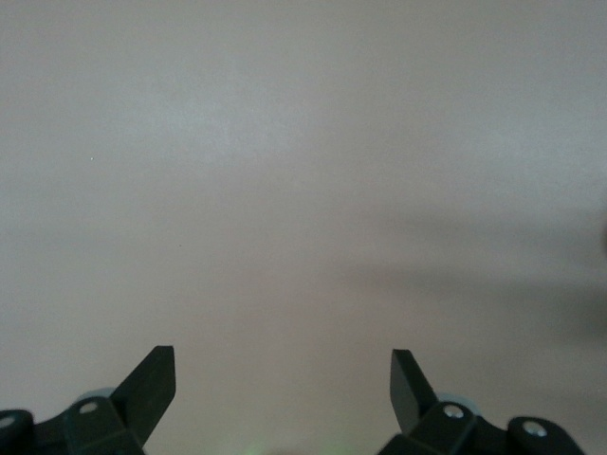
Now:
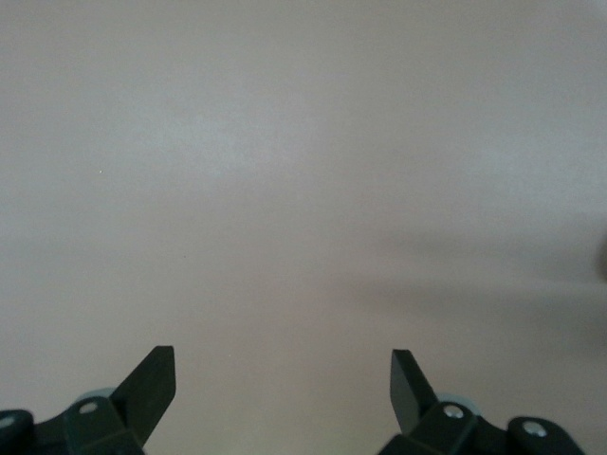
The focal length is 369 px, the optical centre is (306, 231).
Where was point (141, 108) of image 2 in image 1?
[131, 92]
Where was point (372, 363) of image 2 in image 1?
[371, 352]
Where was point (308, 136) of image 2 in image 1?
[306, 120]
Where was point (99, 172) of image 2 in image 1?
[89, 159]
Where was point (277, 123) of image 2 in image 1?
[273, 107]
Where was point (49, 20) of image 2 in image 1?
out of view
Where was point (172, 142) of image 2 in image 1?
[164, 127]
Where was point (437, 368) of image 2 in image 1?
[438, 356]
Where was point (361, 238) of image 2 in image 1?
[361, 226]
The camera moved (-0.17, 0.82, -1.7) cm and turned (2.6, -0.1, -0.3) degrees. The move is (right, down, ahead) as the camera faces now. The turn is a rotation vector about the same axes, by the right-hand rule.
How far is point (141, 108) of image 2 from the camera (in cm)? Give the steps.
Match in image 1: (131, 92)
Lens distortion: small
Without the rotation = (131, 92) rotated by (-2.6, 0.1, 0.3) degrees = (135, 110)
Disparity in x = 135 - 141 = -6 px, too small to triangulate
Depth by eye: about 62.4 cm
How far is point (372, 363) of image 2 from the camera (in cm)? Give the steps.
Match in image 1: (371, 352)
Lens distortion: small
Without the rotation = (371, 352) rotated by (-2.6, 0.1, 0.3) degrees = (372, 371)
Disparity in y = 371 - 363 = 8 px, too small to triangulate
Depth by eye: about 64.9 cm
